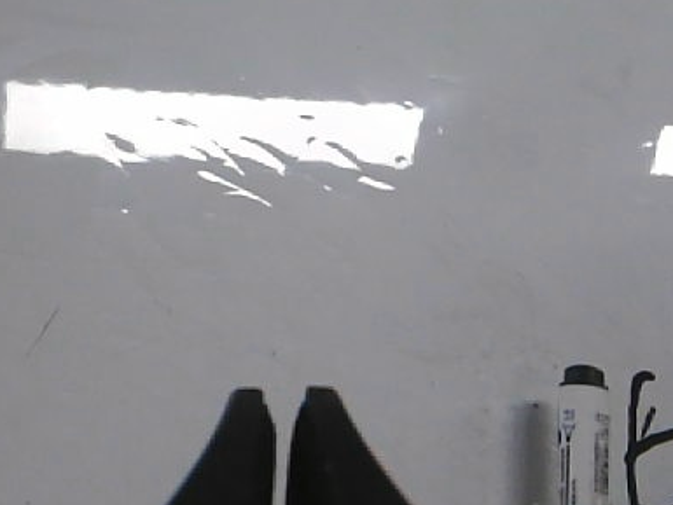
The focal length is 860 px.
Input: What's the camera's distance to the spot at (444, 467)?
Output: 30.1 cm.
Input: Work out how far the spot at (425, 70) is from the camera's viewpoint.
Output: 34.1 cm.
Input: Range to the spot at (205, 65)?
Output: 30.2 cm.
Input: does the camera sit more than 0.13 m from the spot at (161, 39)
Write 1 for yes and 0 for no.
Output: 1
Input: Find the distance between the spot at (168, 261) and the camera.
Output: 27.9 cm.
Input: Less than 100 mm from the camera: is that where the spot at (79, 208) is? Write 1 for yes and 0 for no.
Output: 0
